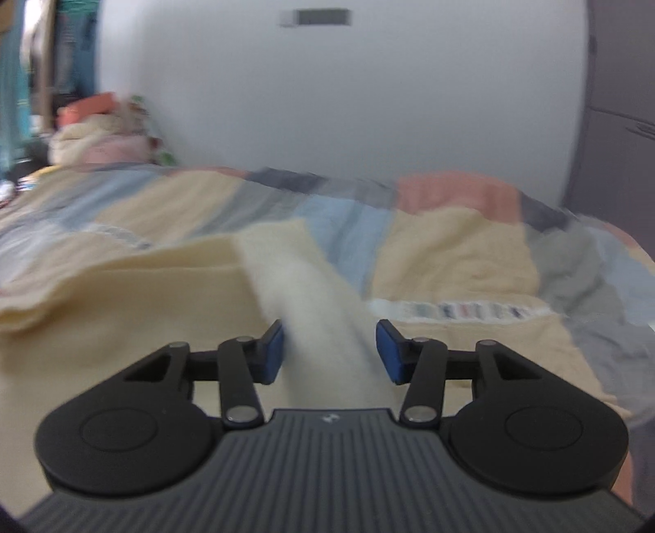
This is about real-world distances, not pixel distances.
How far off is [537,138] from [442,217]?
1.43m

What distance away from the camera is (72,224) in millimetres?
422

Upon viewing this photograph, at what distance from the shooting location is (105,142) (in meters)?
1.35

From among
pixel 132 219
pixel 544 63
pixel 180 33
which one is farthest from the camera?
pixel 180 33

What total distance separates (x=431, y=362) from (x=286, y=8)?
1791mm

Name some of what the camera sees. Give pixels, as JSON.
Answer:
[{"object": "sweater", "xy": [315, 304]}]

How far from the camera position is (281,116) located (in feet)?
5.16

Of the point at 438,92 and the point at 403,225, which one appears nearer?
the point at 403,225

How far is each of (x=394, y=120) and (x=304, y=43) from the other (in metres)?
0.64

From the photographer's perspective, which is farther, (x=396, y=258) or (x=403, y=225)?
(x=403, y=225)

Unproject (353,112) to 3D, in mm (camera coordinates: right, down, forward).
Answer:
(108, -734, 1489)

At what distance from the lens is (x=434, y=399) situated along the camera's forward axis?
6.1cm

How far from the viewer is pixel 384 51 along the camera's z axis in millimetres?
1290

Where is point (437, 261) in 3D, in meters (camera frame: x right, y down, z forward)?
(0.130, 0.012, 0.363)

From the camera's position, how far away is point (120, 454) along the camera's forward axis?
0.116 feet

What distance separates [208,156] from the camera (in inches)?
70.01

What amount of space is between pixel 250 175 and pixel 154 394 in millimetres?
592

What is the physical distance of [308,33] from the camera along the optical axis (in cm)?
130.4
